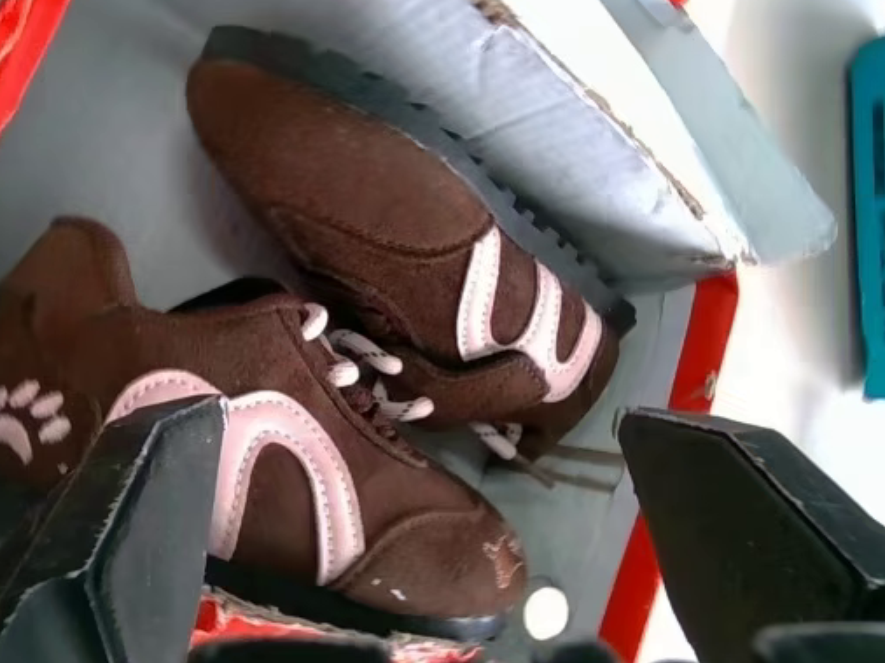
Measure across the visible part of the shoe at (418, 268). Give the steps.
Physical size: about 15.3 cm
Edge pixels: (202, 58), (576, 422)
Size in pixels = sqrt((576 - 202)^2 + (422 - 58)^2) = 522 px
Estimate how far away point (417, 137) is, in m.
0.166
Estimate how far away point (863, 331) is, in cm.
34.9
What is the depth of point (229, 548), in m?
0.146
